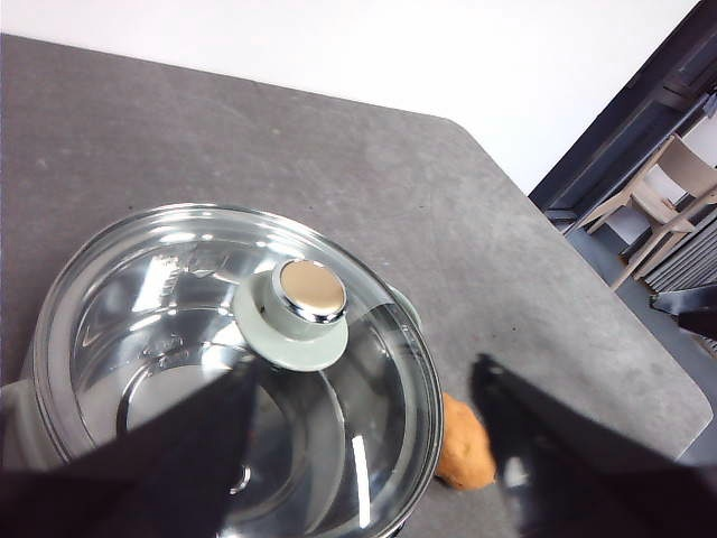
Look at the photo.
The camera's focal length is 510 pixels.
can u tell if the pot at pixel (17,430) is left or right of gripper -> left
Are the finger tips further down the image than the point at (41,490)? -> no
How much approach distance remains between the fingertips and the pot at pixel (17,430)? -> 8.4 centimeters
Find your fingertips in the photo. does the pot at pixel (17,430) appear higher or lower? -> lower
